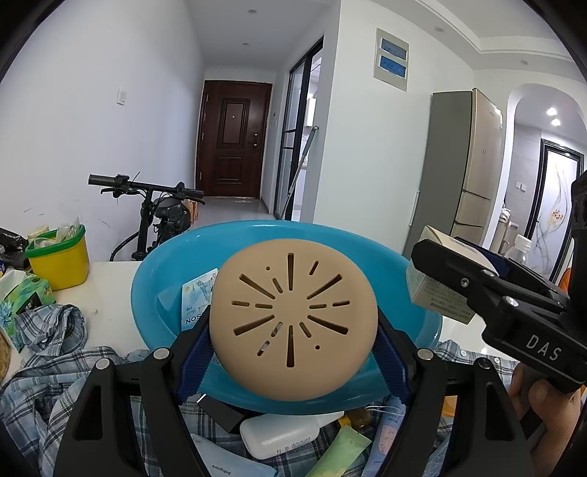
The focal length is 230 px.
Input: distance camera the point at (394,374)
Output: Close to 7.2 centimetres.
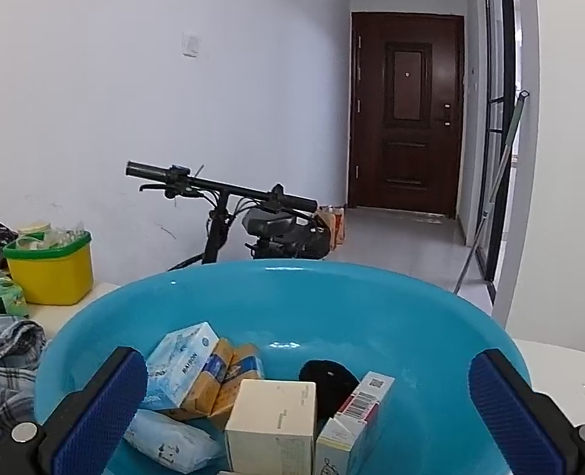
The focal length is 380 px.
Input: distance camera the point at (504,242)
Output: Close to 227.2 centimetres.
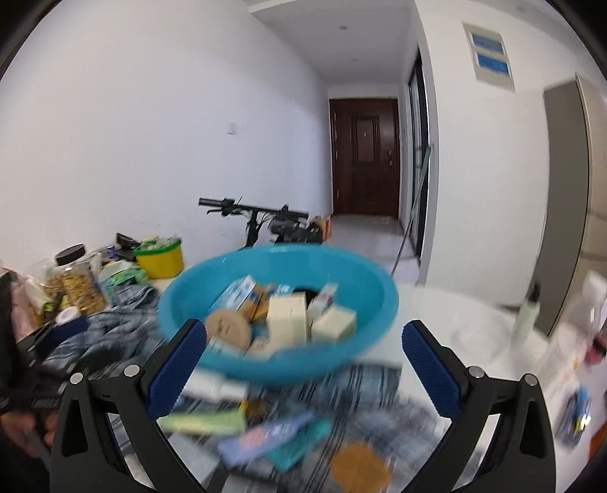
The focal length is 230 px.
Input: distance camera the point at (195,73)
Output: Close to 86.1 centimetres.
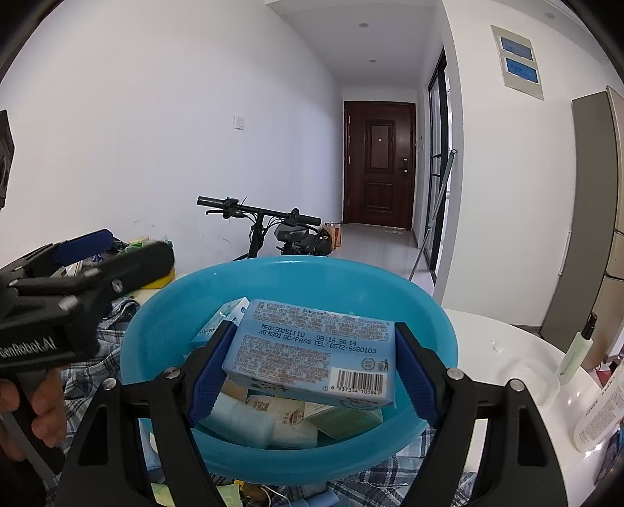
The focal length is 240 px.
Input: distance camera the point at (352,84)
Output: Close to 304.8 centimetres.
